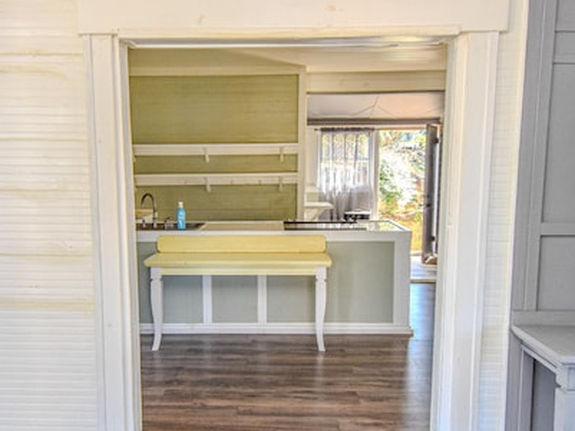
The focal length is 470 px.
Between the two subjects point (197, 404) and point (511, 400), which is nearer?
point (511, 400)

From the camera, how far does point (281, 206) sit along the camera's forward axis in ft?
17.3

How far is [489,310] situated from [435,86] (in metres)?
4.56

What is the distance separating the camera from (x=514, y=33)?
6.66 ft

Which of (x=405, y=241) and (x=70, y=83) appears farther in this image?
(x=405, y=241)

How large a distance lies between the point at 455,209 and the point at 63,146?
5.70ft

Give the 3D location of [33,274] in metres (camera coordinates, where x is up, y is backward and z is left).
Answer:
(-0.27, -2.09, 1.16)

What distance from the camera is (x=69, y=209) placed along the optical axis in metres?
2.06

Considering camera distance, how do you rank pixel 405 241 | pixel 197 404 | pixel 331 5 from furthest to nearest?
pixel 405 241, pixel 197 404, pixel 331 5

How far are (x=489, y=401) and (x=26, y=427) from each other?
2.16 m

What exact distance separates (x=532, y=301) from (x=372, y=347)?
1725 mm

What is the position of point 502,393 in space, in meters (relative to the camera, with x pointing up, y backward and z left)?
(-0.81, -2.18, -0.98)

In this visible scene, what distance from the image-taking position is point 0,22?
197 cm

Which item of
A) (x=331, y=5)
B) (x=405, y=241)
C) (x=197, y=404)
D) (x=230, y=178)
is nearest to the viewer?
(x=331, y=5)

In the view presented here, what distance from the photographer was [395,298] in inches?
155

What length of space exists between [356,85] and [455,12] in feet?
14.2

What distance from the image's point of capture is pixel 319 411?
8.74ft

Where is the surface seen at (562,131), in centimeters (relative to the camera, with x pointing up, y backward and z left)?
(36, -207, -118)

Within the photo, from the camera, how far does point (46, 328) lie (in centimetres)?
211

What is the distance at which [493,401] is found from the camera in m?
2.19

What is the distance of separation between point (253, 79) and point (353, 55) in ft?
3.71

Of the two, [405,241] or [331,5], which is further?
[405,241]

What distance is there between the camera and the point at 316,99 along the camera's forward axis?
730cm
